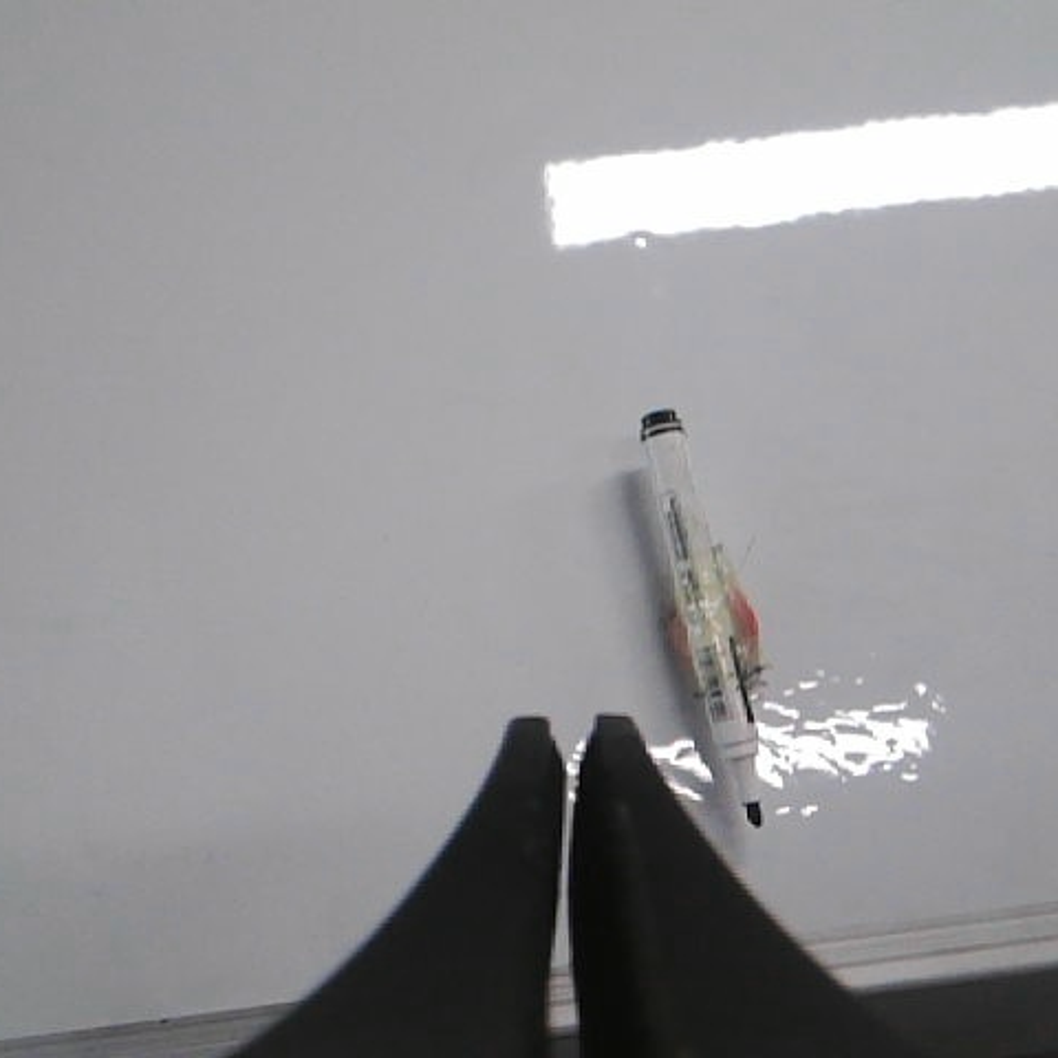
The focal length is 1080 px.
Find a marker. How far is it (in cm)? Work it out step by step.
Position in the image: (717, 629)
Endpoints: (680, 420), (745, 811)
Size in the image = √((745 - 680)² + (811 - 420)²) = 396 px
Actual size ≈ 13.0 cm
Distance = focal length · actual size / size in the image = 1080 · 13.0 / 396 = 35.5 cm
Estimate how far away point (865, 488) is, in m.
0.40
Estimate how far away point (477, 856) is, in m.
0.09
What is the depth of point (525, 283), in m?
0.41
